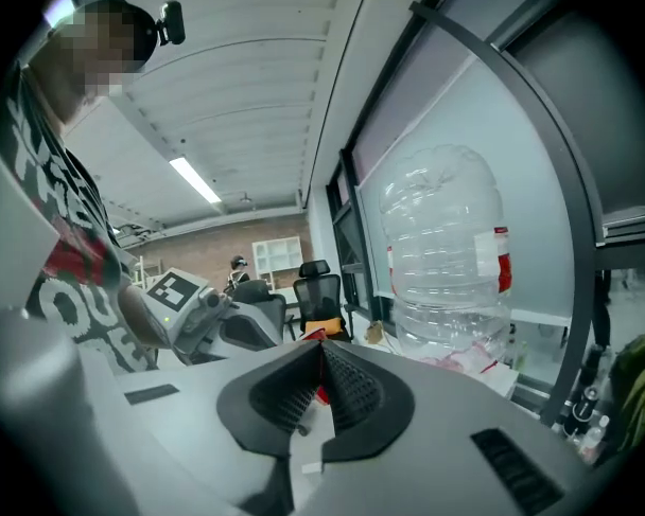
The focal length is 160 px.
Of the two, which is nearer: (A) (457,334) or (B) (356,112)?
(A) (457,334)

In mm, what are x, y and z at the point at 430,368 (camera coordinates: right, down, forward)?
(53, 54, 60)

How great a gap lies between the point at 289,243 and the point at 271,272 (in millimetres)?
726

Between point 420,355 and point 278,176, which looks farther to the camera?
point 278,176

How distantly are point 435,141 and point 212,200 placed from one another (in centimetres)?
287.7

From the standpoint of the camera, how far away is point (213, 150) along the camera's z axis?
5.415ft

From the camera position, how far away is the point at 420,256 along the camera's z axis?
22.9 cm

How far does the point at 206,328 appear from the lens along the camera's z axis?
0.542 ft

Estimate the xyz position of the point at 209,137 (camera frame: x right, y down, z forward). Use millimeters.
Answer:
(-1340, -1431, 1410)

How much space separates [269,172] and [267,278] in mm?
2044

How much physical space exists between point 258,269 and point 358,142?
282.9 centimetres

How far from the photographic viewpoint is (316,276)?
174.6 cm

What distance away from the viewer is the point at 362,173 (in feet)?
5.44

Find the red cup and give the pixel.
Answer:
[323,394]

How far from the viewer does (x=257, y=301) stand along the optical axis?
1.20 m

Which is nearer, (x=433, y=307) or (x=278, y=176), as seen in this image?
(x=433, y=307)

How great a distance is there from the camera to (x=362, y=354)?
8.3cm

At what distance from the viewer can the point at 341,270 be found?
8.642 ft
